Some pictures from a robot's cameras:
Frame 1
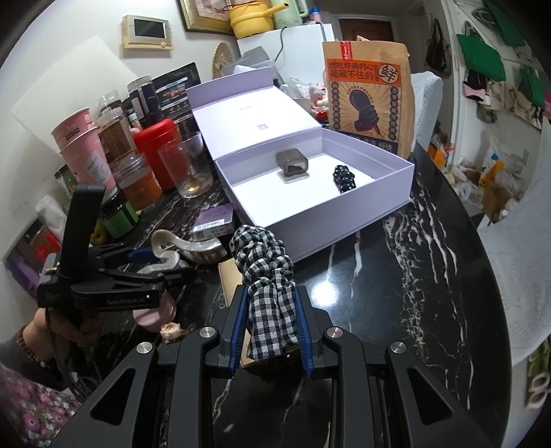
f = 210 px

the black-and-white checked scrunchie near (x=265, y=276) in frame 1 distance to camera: 5 inches
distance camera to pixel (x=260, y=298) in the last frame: 4 inches
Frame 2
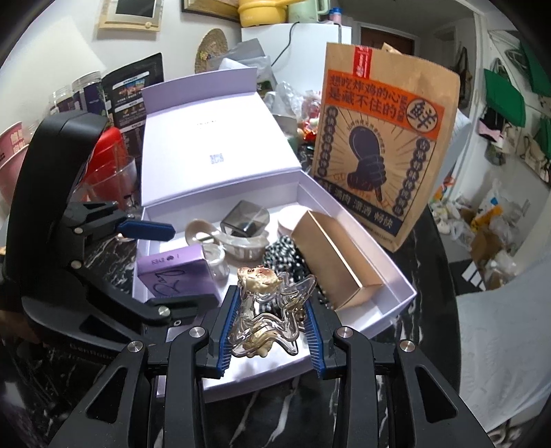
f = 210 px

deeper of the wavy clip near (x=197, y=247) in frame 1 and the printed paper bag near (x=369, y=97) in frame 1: the printed paper bag
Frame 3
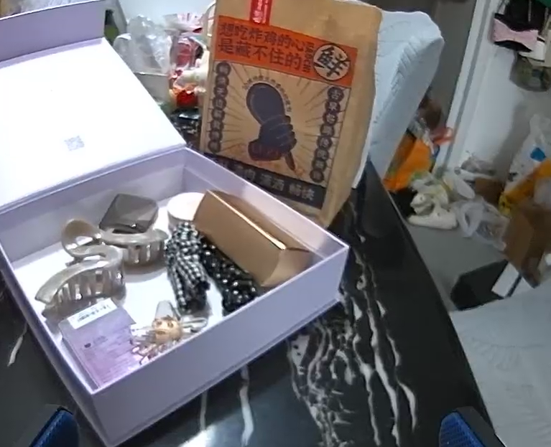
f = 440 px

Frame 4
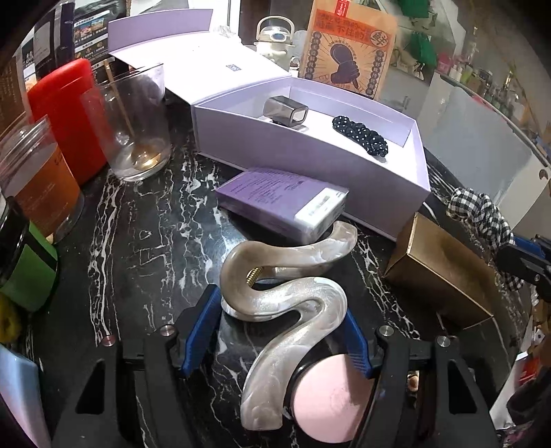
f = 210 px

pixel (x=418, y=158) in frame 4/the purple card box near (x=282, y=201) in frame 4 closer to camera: the purple card box near (x=282, y=201) in frame 4
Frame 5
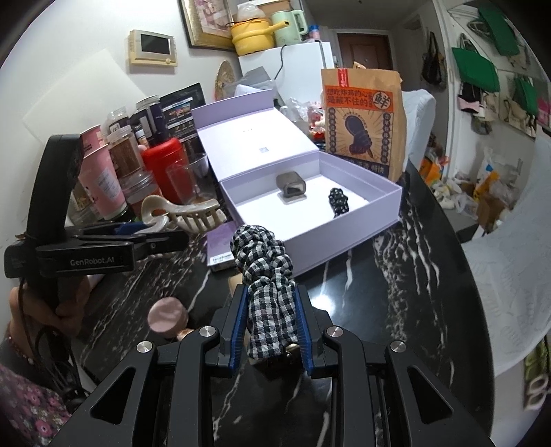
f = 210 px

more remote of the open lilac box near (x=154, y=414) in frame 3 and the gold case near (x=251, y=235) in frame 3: the gold case
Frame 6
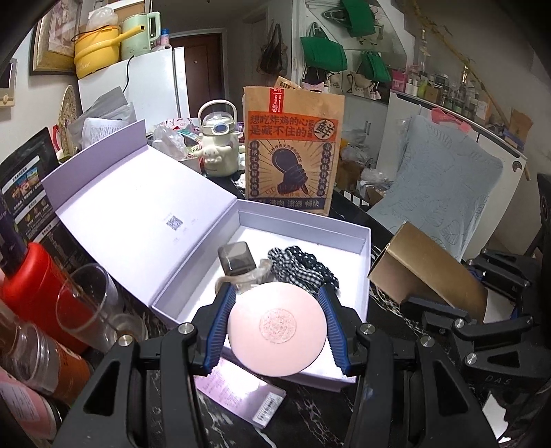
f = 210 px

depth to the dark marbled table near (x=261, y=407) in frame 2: 5 inches
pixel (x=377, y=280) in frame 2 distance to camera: 7 inches
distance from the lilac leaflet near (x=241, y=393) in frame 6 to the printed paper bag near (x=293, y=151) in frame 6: 13 inches
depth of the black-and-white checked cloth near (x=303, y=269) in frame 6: 10 inches
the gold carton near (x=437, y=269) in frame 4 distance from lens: 4 inches
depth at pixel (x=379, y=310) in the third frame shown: 15 inches
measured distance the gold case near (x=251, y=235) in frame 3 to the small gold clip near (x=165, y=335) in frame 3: 5 inches
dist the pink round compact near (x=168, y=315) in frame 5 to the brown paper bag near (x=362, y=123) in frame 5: 17 inches
